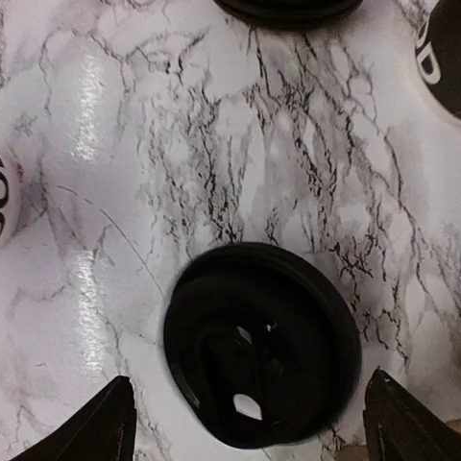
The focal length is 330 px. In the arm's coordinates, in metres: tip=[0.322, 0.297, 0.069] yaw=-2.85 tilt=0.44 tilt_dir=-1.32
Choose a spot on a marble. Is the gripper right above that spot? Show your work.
Marble: pixel (171, 130)
Spot straight below the gripper: (248, 345)
Error right in the picture ≈ -0.037 m
Error up in the picture ≈ 0.100 m
Picture right, in the arm's axes = (cos(yaw), sin(yaw)) = (cos(-2.85), sin(-2.85)) = (-0.958, -0.287)
Picture up, in the arm's axes = (-sin(yaw), cos(yaw)) = (0.287, -0.958)
Move = error right × picture right + error up × picture up = -0.037 × (-0.958, -0.287) + 0.100 × (0.287, -0.958) = (0.064, -0.085) m
Goal = tip + move = (0.322, 0.297) + (0.064, -0.085) = (0.386, 0.212) m
Distance to move = √(0.064² + (-0.085)²) = 0.106 m
Lined up (within 0.02 m)? 0.106 ≥ 0.02, so no
